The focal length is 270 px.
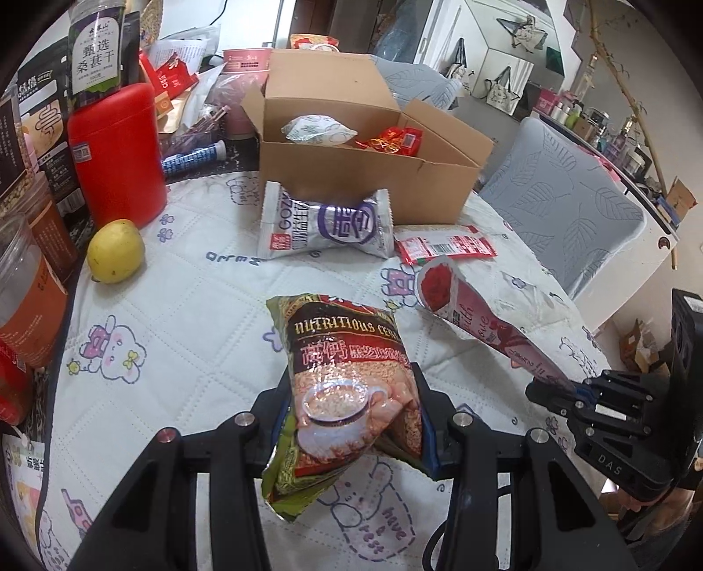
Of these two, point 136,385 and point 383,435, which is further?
point 136,385

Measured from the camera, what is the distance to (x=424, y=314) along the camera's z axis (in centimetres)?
21.6

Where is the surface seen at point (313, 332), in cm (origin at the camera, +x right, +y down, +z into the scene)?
(-1.2, 1.2, 9.0)

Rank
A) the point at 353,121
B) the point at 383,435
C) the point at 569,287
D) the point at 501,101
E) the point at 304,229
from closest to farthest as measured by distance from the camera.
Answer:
1. the point at 383,435
2. the point at 304,229
3. the point at 353,121
4. the point at 569,287
5. the point at 501,101

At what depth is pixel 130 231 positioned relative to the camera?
6.43 inches

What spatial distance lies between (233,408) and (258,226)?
171 millimetres

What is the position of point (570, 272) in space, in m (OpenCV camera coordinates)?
(0.538, -0.059, 0.497)

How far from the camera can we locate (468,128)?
0.266 metres

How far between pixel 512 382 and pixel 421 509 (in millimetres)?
128

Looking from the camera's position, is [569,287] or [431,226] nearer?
[431,226]

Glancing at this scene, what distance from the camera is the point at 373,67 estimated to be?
0.419m

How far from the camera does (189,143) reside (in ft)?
0.961

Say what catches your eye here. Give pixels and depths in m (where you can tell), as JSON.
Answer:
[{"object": "open brown cardboard box", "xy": [360, 171], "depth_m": 0.218}, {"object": "pale puffed packet", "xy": [317, 130], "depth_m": 0.287}, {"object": "yellow lemon-like fruit", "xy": [115, 251]}, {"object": "tall red plastic canister", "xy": [117, 154]}]

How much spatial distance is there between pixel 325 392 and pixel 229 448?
0.033 m

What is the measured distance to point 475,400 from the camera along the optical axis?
17.7 centimetres

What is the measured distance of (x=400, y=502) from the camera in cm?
12.6

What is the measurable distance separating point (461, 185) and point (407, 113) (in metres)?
0.219

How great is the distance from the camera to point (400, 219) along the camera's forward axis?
280 mm
